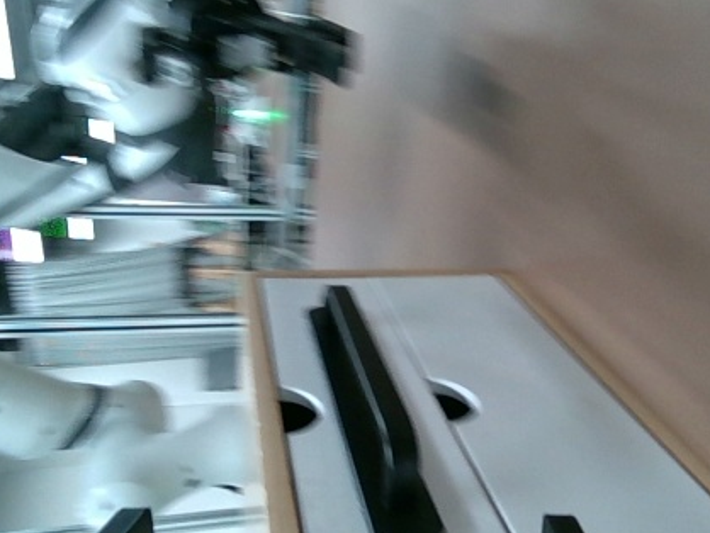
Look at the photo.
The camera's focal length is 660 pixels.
[request] At what distance from the camera does the spot at pixel <586, 277> appear?
[reply] Roughly 15.9 inches.
[request] For my depth test, please say which of the spot at pixel <608, 78> and the spot at pixel <383, 78> is the farther object.
[reply] The spot at pixel <383, 78>.
[request] Depth reading at the spot at pixel <659, 348>?
[reply] Roughly 13.1 inches.
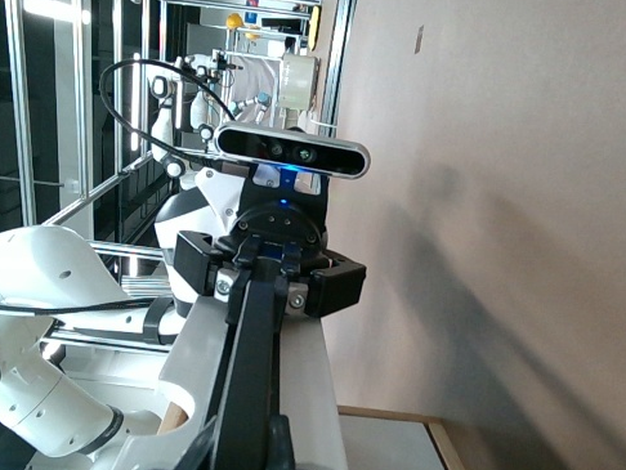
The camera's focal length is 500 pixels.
[request] At what distance from the camera does the handle at <250, 363> appear?
[reply] Roughly 6.7 inches.
[request] For my depth test, please say which of the spot at pixel <416, 237> and the spot at pixel <521, 88> is the farther object.
[reply] The spot at pixel <416, 237>.
[request] Depth reading at the spot at pixel <540, 5>?
[reply] Roughly 12.7 inches.
